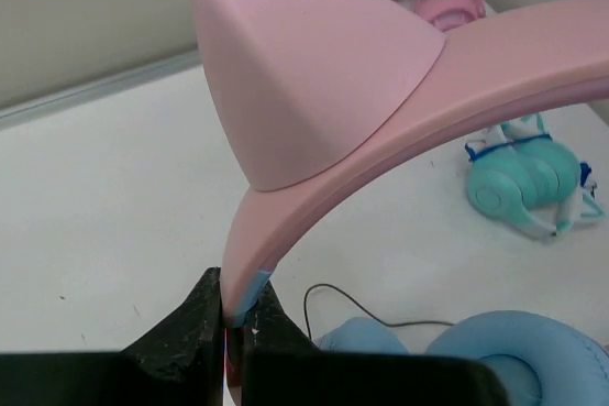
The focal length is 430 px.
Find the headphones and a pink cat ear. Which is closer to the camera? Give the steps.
Headphones: pixel (527, 173), depth ≈ 50.9 cm
Pink cat ear: pixel (312, 57), depth ≈ 8.3 cm
Depths: 8.3 < 50.9
Closer: pink cat ear
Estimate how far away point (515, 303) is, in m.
0.520
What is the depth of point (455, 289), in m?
0.524
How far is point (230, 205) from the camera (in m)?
0.558
